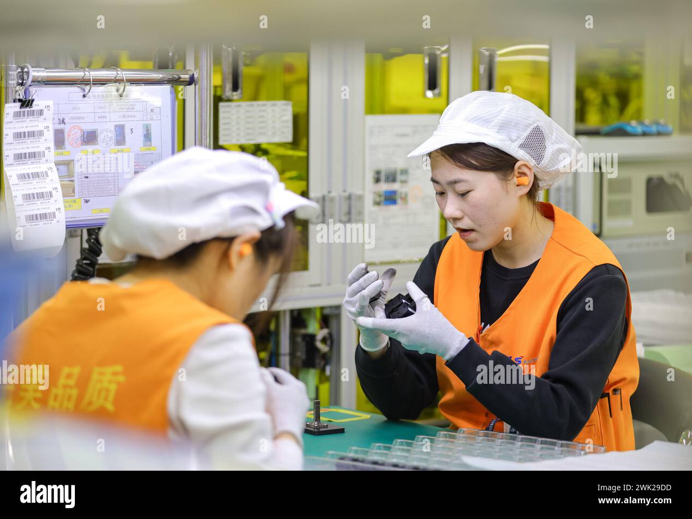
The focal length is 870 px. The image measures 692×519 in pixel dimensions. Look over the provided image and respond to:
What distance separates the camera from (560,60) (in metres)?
3.53

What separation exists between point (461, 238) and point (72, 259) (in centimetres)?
125

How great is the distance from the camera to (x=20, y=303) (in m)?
2.34

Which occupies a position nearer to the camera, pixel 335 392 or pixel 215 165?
pixel 215 165

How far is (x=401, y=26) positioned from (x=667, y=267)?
160 centimetres

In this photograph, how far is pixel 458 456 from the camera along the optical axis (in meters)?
1.44

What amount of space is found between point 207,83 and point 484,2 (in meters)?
1.43

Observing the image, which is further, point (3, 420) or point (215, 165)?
point (3, 420)

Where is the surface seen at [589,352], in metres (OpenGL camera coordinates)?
(0.46, -0.18, -1.65)

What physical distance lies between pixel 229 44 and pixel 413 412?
1515 mm

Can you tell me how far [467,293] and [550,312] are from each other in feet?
0.73

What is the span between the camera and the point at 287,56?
3006mm

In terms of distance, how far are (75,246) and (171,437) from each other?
1.70m

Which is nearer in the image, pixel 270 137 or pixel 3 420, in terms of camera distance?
pixel 3 420

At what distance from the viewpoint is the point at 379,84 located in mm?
3211

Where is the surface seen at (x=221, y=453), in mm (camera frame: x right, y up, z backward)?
(-144, -224, -1001)

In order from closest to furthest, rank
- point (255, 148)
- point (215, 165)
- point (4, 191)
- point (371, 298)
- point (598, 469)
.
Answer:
1. point (215, 165)
2. point (598, 469)
3. point (371, 298)
4. point (4, 191)
5. point (255, 148)

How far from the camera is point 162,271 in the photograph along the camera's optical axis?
3.67 feet

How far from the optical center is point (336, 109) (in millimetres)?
3096

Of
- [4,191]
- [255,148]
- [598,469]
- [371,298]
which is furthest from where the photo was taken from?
[255,148]

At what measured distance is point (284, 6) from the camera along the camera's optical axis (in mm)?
2865

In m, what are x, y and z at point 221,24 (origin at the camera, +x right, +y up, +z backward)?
(-0.40, 0.76, -2.79)

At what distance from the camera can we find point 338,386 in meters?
3.29
